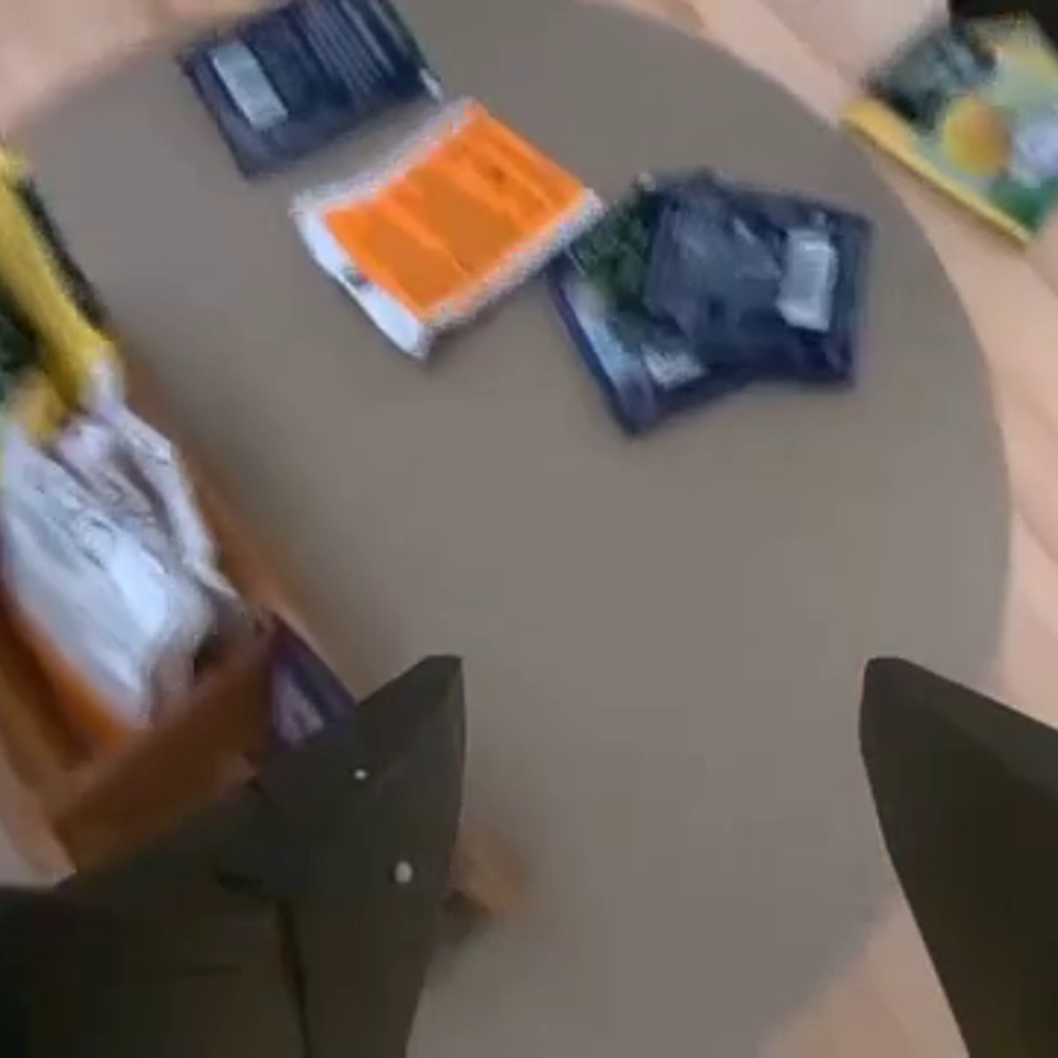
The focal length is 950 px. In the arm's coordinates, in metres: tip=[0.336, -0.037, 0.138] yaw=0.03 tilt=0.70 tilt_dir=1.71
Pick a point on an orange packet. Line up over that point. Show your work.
Orange packet: pixel (451, 213)
Going straight down, the gripper lands at: (675, 792)
Offset right in the picture: about -0.068 m
Offset up in the picture: about 0.180 m
Picture right, in the arm's axes = (cos(yaw), sin(yaw)) = (cos(0.03), sin(0.03)) = (1.000, 0.030)
Picture up, in the arm's axes = (-sin(yaw), cos(yaw)) = (-0.030, 1.000)
Move = offset right * picture right + offset up * picture up = -0.068 * (1.000, 0.030) + 0.180 * (-0.030, 1.000) = (-0.073, 0.178) m
New position = tip + move = (0.336, -0.037) + (-0.073, 0.178) = (0.263, 0.141) m
Distance to move = sqrt((-0.073)^2 + 0.178^2) = 0.192 m
Lined up to begin with (within 0.02 m)? 0.192 >= 0.02, so no
